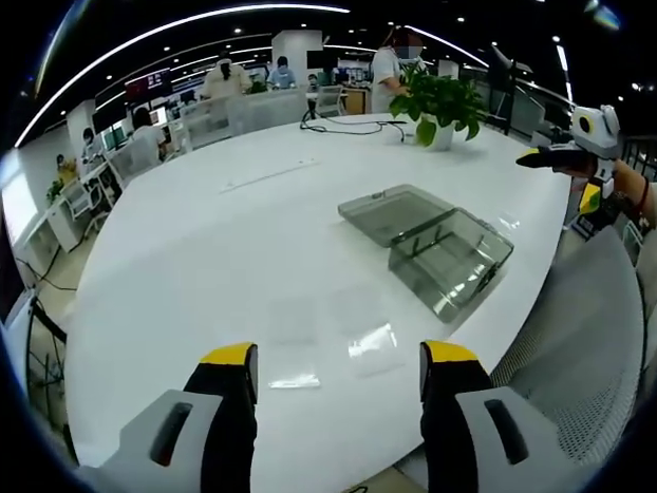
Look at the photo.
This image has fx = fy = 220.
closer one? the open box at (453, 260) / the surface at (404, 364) The surface at (404, 364)
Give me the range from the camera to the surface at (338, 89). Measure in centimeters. 260.7 centimeters
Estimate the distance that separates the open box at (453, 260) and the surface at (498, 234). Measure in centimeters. 8.3 centimeters
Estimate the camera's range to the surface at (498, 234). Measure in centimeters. 26.2 centimeters
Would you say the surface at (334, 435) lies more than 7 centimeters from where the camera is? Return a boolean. True
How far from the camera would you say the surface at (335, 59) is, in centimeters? 295.6 centimeters
